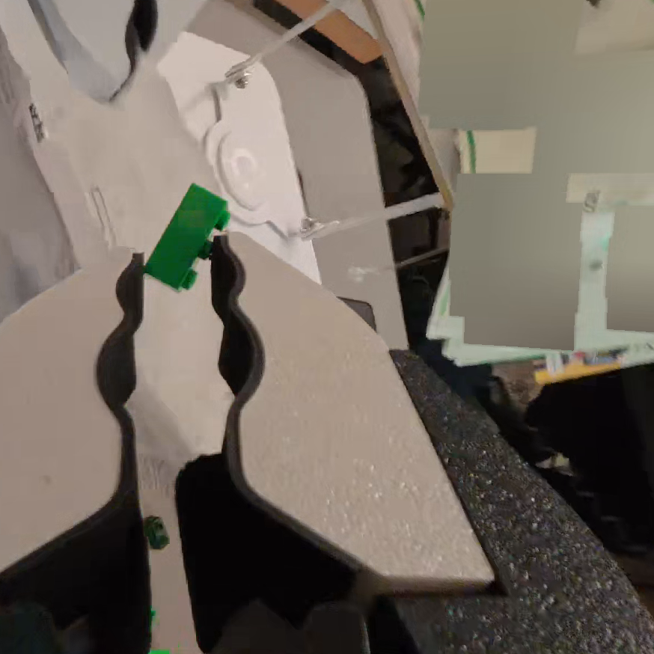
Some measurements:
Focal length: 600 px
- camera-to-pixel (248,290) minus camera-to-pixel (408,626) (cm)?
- 4.3 cm
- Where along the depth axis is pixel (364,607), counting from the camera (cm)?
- 6.7 cm
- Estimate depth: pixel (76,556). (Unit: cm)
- 6.5 cm
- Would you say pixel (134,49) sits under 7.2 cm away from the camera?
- nope
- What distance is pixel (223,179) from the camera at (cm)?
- 44.0 cm
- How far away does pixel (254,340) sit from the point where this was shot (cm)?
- 9.7 cm
